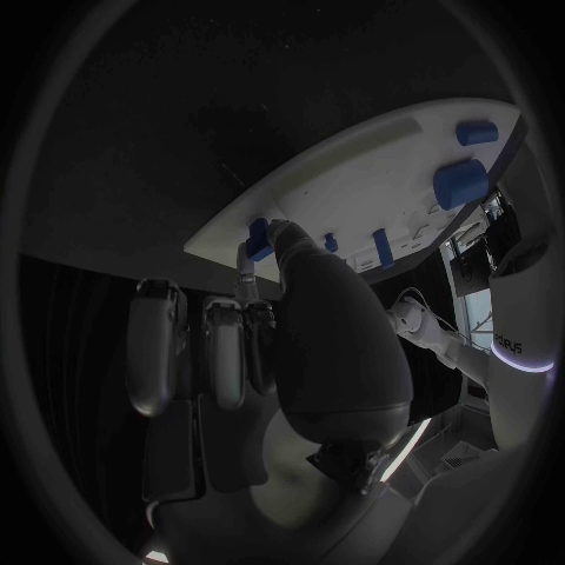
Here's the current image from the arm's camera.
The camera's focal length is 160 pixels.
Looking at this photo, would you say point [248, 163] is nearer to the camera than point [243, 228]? yes
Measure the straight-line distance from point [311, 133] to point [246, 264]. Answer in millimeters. A straight line from point [311, 133] to point [246, 264] would be 101 mm long.
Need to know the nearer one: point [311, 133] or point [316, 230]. Depth-wise, of point [311, 133] and point [316, 230], the nearer is point [311, 133].
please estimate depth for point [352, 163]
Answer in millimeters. Seen from the camera, point [352, 163] lies at a depth of 80 mm.
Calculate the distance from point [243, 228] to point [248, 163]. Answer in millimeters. Measured point to point, point [243, 228] and point [248, 163] are 59 mm apart.
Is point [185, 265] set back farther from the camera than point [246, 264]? yes
